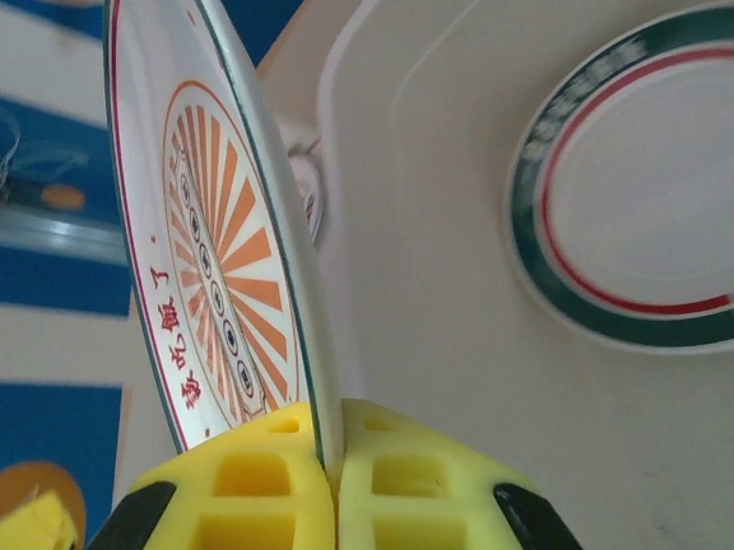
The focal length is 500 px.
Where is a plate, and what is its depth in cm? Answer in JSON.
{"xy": [623, 197], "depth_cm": 28.1}
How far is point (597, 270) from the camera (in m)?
0.281
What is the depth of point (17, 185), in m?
0.709
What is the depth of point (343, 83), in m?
0.295
